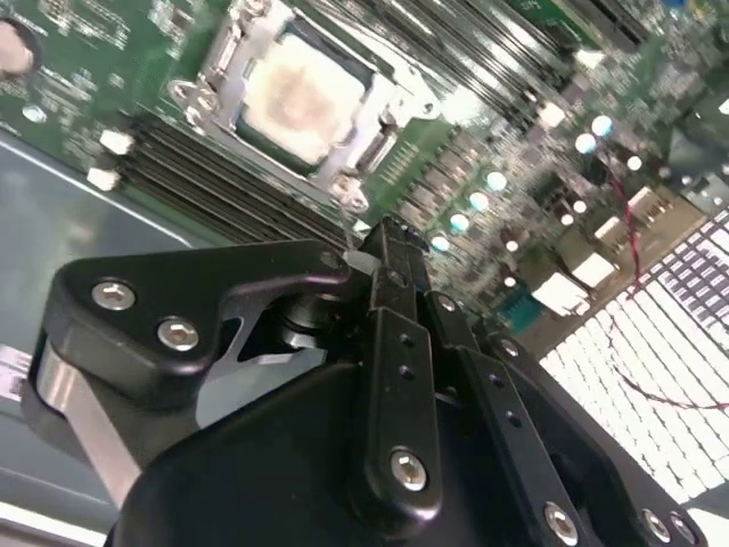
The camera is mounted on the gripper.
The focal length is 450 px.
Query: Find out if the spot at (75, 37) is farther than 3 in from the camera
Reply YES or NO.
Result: YES
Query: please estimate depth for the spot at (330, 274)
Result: roughly 0.108 m
